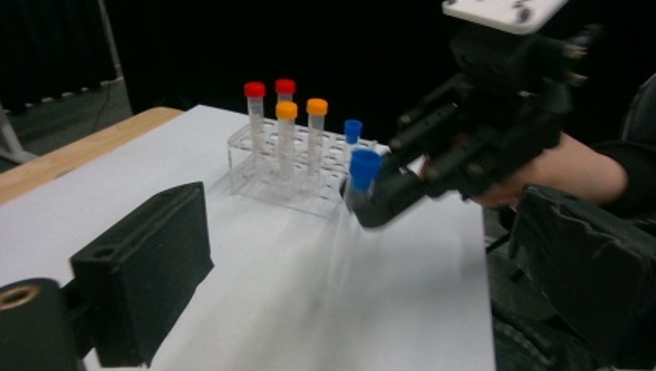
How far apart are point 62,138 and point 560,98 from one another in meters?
2.076

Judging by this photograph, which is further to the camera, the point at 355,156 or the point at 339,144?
the point at 339,144

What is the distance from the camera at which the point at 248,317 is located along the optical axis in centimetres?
27.1

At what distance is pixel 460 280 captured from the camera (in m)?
0.324

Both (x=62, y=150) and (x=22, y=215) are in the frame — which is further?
(x=62, y=150)

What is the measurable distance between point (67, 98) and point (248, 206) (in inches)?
91.64

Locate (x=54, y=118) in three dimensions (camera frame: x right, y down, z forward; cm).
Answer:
(-149.8, -37.0, 183.1)

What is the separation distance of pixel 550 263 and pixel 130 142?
21.24 inches

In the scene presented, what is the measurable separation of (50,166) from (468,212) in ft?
1.830

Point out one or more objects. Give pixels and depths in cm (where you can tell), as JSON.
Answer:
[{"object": "blue cap", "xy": [353, 129], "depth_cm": 31.7}, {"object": "held tube", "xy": [361, 180], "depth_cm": 18.3}, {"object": "clear rack", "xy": [297, 173]}]

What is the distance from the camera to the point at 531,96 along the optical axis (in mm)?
188

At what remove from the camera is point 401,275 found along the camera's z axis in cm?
32.2

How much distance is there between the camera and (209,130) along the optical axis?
544 mm

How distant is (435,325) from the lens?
27.9cm

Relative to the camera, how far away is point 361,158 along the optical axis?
7.13 inches

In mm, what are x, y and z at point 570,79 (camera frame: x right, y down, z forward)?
(131, -57, 178)

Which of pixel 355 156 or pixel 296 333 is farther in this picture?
pixel 296 333

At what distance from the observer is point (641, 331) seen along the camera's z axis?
0.201 ft
